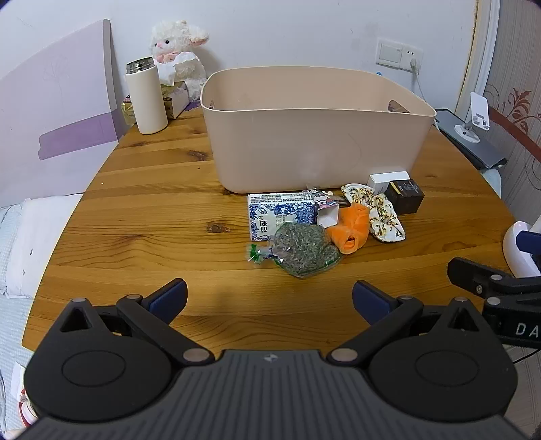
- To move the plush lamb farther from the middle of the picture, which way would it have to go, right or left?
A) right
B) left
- B)
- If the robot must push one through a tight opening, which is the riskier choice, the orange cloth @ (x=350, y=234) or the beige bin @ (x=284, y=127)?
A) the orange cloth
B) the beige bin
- B)
